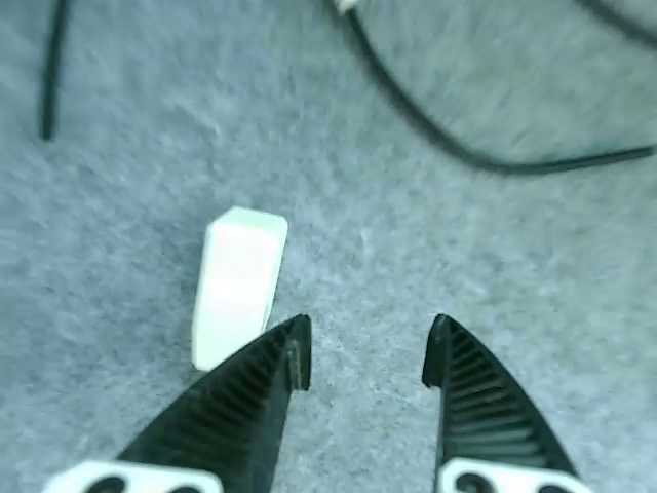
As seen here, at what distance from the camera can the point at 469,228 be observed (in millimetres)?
170

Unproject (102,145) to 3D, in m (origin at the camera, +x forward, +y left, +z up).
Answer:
(0.154, 0.079, 0.034)

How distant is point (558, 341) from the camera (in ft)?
0.59

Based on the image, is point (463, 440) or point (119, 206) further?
point (119, 206)

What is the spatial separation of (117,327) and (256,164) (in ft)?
0.25

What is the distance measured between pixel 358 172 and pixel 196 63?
64 mm

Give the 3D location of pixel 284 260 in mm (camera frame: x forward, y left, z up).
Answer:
(166, 20, -5)

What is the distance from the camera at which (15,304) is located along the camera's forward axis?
0.16m

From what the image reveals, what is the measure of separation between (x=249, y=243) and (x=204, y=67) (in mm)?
62

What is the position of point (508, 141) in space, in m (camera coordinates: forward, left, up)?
(0.166, -0.060, 0.038)

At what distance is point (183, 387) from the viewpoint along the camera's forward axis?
0.17 m

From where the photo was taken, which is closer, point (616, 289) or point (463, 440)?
point (463, 440)

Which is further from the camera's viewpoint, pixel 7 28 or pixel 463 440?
pixel 7 28

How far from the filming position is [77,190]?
156 mm

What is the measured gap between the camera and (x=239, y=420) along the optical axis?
0.09 m

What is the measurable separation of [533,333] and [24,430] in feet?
0.63

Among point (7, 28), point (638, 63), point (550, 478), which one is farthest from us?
point (638, 63)

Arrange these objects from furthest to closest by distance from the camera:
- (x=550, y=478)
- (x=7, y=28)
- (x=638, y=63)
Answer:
(x=638, y=63) > (x=7, y=28) > (x=550, y=478)

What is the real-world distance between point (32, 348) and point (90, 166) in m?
0.07

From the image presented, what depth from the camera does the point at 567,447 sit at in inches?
7.35

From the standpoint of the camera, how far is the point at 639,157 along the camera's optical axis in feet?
0.56

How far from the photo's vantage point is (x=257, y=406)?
0.308 ft

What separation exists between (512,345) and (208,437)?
130mm
